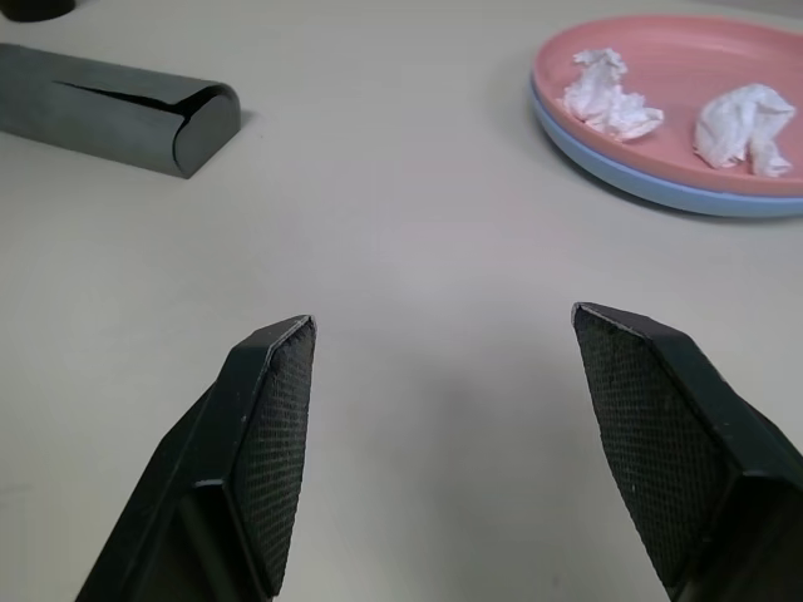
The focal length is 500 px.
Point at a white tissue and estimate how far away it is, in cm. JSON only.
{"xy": [737, 128], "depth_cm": 24.9}
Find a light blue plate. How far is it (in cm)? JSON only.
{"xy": [654, 188], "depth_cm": 23.9}
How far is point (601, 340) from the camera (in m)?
0.090
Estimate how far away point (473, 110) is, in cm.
32.2
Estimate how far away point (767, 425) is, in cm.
6.0
